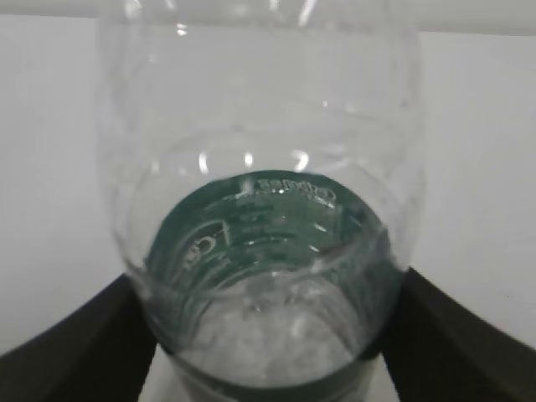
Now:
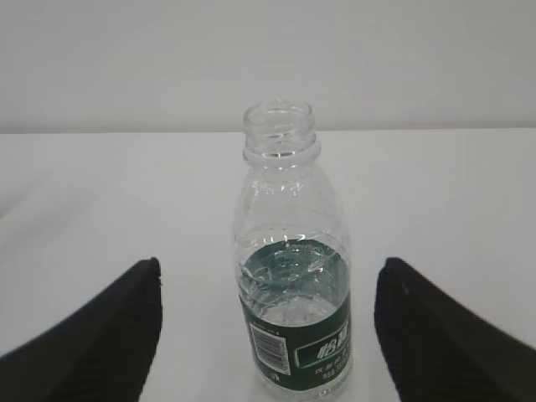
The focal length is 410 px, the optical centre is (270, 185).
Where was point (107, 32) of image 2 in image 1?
out of view
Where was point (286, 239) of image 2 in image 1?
[249, 168]
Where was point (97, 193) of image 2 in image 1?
[4, 89]
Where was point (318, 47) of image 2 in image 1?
out of view
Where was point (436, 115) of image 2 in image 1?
[486, 13]
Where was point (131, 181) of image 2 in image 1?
[55, 76]
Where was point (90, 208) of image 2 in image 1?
out of view
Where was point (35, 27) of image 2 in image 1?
out of view
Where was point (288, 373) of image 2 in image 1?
out of view
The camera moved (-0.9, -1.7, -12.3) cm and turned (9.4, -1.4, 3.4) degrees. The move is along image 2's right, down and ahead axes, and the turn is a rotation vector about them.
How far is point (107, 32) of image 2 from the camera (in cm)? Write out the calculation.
Match in image 1: out of view, so can't triangulate
Estimated depth ≈ 50.5 cm
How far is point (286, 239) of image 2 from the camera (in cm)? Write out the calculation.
Match in image 1: (249, 168)
Lens distortion: small
Corrected for the turn = (249, 168) rotated by (-9.4, 1.4, -3.4) degrees = (260, 236)
Disparity in x = 260 − 286 = -26 px
Pixels from centre = 260 − 270 = -10 px
Depth = (focal length × move right − pixels from centre × move ahead) / disparity = (410 × (-0.9) − (-10) × (-12.3)) / (-26) = (-369 − 123) / (-26) = -492 / (-26) = 18.9 cm
